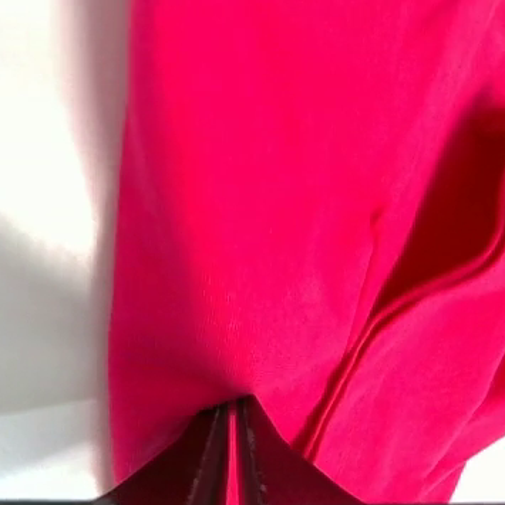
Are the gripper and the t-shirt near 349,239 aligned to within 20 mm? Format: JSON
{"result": false}
